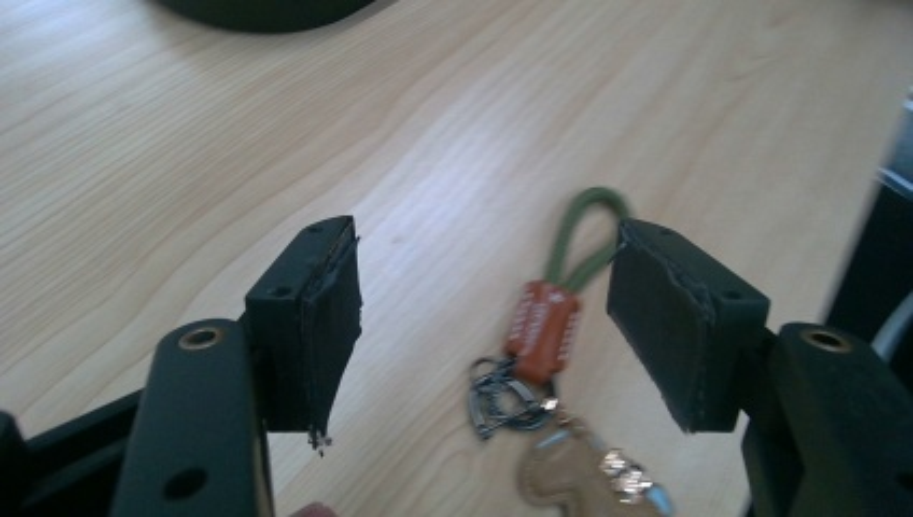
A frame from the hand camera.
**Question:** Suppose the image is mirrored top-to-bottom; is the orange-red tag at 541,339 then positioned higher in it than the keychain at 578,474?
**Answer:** No

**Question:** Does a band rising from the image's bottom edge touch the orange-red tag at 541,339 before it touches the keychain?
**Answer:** No

